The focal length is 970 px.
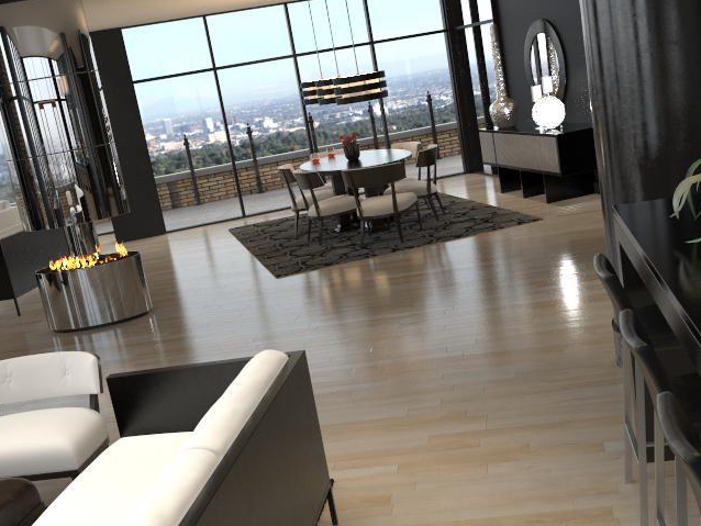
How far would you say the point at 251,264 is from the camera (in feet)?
32.8

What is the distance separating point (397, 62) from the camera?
13.7 m

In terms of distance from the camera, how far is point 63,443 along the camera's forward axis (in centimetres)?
417

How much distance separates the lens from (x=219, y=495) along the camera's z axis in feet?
8.49

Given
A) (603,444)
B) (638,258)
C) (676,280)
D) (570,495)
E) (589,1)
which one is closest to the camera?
(676,280)

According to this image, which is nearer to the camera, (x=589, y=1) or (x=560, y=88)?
(x=589, y=1)

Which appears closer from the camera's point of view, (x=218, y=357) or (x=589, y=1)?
(x=589, y=1)

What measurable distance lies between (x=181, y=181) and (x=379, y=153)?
3.42 m

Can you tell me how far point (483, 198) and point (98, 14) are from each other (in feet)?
15.7

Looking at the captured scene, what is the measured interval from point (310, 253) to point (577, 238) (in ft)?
9.19

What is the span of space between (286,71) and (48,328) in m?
6.06

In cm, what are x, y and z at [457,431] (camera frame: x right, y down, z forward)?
(52, 81, 465)

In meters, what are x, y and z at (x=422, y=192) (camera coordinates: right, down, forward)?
(0.77, -0.75, 10.44)

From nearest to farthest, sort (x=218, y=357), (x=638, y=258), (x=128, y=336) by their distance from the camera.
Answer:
(x=638, y=258) < (x=218, y=357) < (x=128, y=336)

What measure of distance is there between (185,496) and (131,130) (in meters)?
11.0

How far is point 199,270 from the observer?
1012 cm

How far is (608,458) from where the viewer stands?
4.05m

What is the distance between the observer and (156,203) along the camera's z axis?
43.3 ft

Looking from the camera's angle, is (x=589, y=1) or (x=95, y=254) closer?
(x=589, y=1)

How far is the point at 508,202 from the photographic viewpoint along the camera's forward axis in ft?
36.2

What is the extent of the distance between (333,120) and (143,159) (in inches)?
105

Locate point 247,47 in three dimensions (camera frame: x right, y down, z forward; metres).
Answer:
(-1.38, -2.89, 13.26)

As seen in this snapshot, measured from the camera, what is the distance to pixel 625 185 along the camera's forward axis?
4779 mm
